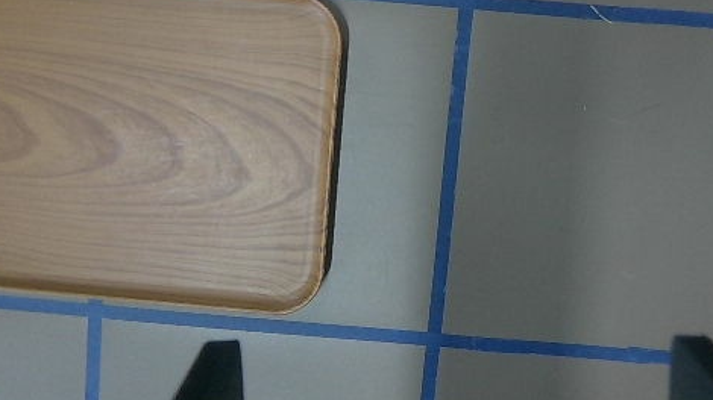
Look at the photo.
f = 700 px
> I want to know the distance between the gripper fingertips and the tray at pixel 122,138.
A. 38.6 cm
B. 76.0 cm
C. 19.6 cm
A
